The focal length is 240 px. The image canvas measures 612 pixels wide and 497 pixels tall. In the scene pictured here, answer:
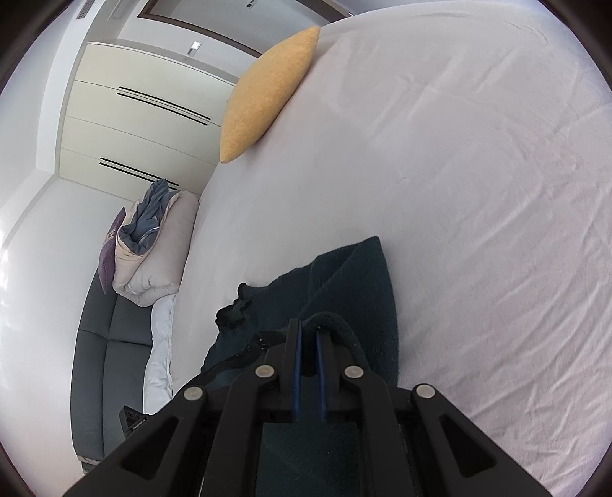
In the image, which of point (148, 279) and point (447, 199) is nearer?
point (447, 199)

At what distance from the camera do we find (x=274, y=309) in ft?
0.847

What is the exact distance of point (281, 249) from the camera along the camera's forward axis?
0.302m

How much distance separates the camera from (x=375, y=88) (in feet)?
0.721

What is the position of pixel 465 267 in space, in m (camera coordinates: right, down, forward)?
(0.091, 0.002, 0.113)

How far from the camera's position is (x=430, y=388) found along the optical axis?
65 mm

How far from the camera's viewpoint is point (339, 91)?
0.957ft

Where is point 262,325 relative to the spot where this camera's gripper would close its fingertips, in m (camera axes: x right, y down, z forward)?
(-0.054, 0.036, 0.144)

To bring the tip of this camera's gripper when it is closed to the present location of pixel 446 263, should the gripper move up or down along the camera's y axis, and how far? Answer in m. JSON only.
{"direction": "up", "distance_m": 0.037}

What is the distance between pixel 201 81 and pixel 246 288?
85.57 inches

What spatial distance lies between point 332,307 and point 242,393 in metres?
0.108

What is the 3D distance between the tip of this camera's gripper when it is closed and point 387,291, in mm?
56

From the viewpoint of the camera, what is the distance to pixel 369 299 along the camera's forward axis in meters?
0.149

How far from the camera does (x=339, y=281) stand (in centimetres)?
16.9

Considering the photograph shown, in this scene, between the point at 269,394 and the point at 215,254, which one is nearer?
the point at 269,394

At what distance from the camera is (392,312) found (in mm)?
139

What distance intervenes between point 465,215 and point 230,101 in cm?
62.2

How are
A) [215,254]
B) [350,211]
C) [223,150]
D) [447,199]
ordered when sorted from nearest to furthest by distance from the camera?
1. [447,199]
2. [350,211]
3. [223,150]
4. [215,254]

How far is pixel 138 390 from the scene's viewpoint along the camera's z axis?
1.056 meters

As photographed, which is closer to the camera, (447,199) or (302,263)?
(447,199)

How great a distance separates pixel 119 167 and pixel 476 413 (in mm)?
2910

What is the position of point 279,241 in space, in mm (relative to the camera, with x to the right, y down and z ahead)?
(-36, -31, 310)

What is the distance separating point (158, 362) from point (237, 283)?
1021mm

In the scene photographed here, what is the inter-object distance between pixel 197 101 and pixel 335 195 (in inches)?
86.76

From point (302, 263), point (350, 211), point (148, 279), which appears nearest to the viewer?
point (350, 211)

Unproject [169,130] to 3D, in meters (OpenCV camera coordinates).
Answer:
(-1.319, -1.285, 1.693)

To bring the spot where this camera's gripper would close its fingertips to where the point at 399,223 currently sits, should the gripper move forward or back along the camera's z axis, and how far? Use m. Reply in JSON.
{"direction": "forward", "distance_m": 0.033}
